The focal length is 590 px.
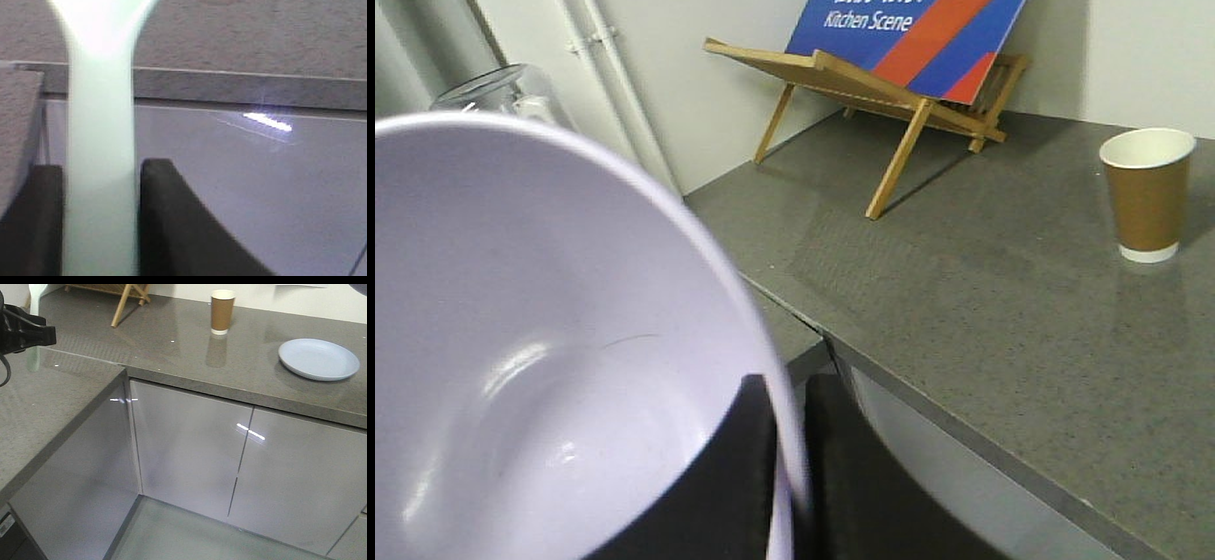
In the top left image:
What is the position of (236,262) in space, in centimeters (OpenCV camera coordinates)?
(0.7, 1.7, 8.7)

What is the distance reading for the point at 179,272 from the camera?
8.3 cm

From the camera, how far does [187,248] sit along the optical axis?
0.290 feet

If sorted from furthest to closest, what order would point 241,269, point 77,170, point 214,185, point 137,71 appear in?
point 214,185 → point 137,71 → point 77,170 → point 241,269

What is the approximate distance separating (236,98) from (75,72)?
0.482 metres

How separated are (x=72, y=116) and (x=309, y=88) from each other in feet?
1.609

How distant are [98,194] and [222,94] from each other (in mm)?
486

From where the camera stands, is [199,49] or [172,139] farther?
[172,139]

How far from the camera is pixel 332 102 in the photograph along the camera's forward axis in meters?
0.600

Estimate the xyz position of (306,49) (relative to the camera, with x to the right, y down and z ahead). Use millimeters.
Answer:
(120, -87, 603)

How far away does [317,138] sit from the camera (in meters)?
0.648

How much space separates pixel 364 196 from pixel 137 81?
31.1cm

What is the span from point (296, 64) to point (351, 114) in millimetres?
82

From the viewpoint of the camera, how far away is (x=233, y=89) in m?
0.584

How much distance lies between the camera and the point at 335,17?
642mm

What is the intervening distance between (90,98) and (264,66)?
479 mm

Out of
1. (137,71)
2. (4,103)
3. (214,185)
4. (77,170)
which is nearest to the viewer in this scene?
(77,170)

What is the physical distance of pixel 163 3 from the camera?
24.91 inches

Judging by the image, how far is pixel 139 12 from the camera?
12.2 centimetres

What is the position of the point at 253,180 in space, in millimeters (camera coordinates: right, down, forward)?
(77, 47, 699)

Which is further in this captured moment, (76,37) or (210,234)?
(76,37)

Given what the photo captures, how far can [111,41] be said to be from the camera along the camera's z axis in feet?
0.390

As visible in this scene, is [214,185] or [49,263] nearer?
[49,263]
